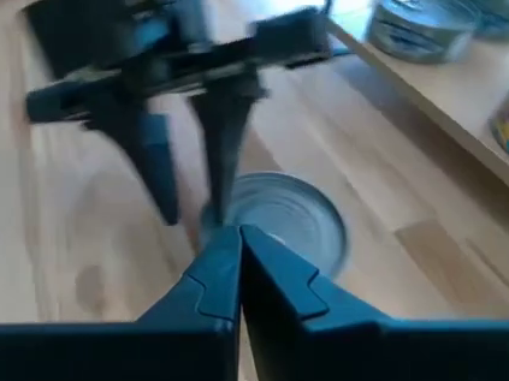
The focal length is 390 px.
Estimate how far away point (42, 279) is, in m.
0.233
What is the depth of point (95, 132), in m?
0.325
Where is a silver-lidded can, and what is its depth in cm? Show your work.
Position in the image: (424, 22)
Opposite edges: (375, 9), (469, 41)
Size in the image = √((469 − 375)² + (41 − 9)²) = 99 px
Physical size ≈ 8.1 cm
Distance from the camera = focal length × physical size ÷ size in the image = 390 × 8.1 ÷ 99 = 31.9 cm
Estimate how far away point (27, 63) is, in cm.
39.6
